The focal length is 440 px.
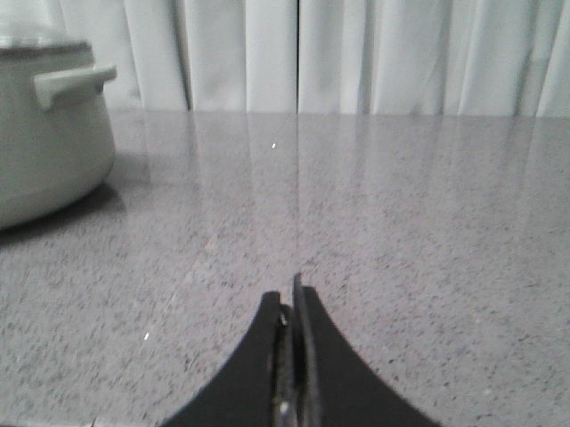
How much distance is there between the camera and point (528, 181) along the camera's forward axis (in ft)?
1.483

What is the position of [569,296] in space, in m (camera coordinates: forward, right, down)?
(0.275, 0.178, 0.058)

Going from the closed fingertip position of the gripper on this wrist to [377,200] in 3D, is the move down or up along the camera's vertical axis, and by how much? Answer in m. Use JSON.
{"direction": "up", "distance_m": 0.034}

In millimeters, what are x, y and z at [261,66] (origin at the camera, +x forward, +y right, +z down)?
(742, -35, -231)

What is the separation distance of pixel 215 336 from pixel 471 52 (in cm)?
63.1

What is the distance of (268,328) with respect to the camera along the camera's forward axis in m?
0.091

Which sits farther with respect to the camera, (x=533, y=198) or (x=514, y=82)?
(x=514, y=82)

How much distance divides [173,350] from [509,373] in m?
0.173

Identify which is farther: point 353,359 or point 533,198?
point 533,198

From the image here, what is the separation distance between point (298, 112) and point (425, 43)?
0.751 ft

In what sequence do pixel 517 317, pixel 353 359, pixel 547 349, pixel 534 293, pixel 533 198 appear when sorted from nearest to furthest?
pixel 353 359 < pixel 547 349 < pixel 517 317 < pixel 534 293 < pixel 533 198

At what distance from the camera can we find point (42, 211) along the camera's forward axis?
0.361 meters

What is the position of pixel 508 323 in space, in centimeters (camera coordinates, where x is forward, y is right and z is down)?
(25.3, 13.0, 6.9)

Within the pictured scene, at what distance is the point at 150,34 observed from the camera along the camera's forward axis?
2.426 feet

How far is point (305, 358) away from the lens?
8.1 cm

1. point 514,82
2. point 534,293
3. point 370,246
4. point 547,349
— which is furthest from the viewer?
point 514,82

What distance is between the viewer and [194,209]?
0.403 m

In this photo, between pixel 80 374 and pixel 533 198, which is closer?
pixel 80 374

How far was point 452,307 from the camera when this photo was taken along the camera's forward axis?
0.878 ft

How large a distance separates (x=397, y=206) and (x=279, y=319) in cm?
32.5

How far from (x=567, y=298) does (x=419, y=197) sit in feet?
0.552

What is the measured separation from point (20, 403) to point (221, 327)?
0.102 meters

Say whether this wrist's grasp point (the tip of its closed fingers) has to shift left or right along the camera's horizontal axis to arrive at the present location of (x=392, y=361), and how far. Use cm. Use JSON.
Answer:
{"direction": "right", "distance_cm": 5.4}

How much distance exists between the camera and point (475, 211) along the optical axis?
391 millimetres

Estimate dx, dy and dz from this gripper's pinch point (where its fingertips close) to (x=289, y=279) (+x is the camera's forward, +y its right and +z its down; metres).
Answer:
(0.180, 0.002, 0.020)

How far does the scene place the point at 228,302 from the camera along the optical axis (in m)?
0.275

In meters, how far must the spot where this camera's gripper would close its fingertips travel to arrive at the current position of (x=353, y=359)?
0.038
